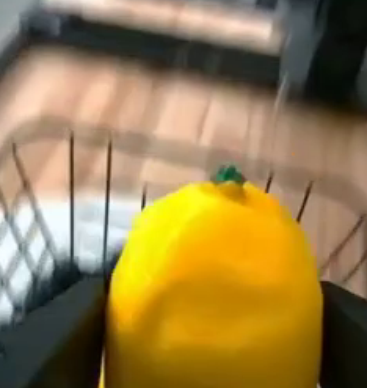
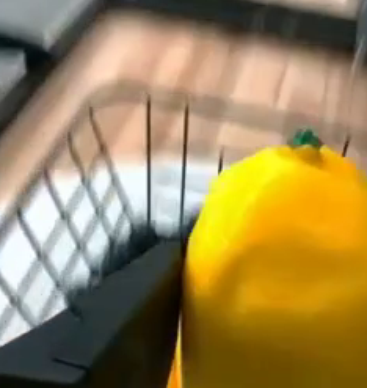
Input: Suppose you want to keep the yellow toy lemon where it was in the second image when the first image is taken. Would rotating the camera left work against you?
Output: no
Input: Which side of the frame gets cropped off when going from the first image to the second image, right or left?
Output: right
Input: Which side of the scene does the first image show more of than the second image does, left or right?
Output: right
